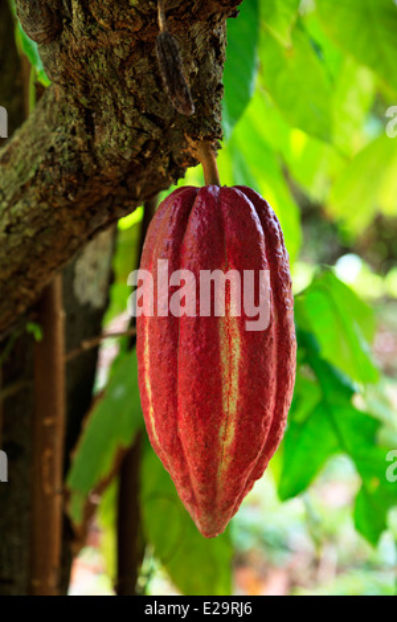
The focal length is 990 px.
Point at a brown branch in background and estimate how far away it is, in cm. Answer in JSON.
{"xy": [131, 482], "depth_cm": 93.3}
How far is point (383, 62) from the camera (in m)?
0.752
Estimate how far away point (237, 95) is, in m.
0.634
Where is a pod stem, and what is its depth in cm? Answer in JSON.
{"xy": [208, 164], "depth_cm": 53.7}
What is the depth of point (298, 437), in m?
0.790
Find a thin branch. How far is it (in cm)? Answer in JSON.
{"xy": [48, 445], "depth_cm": 80.4}
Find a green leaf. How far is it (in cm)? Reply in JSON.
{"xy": [106, 433], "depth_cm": 83.8}
